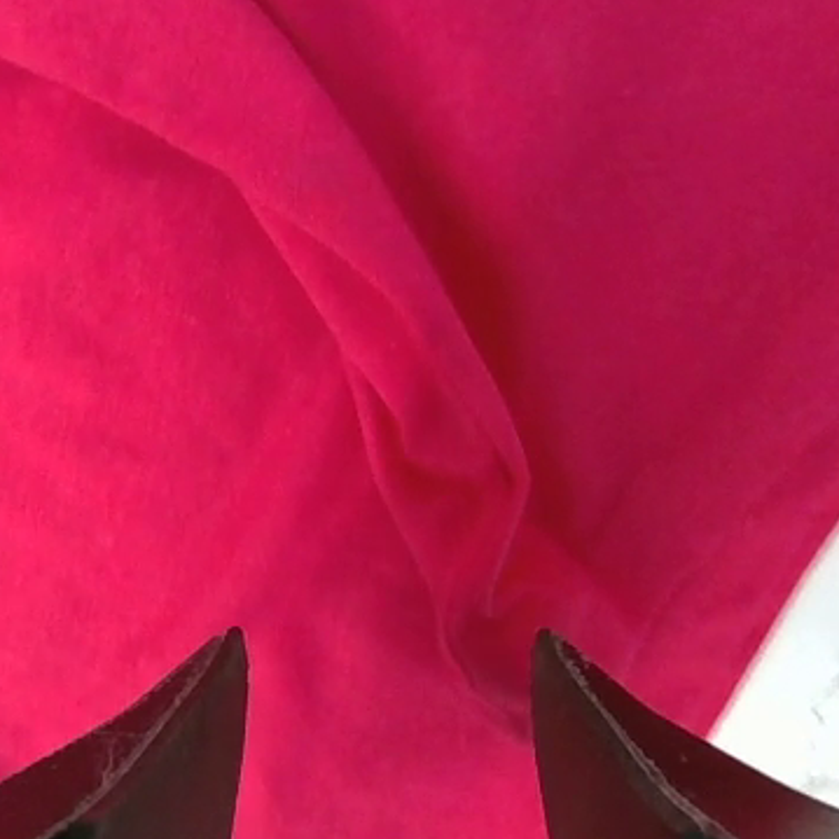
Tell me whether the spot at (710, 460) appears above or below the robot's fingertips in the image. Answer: Above
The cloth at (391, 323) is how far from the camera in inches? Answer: 6.1 inches
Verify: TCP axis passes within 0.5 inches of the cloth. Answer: No
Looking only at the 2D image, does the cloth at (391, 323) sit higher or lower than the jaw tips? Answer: Higher
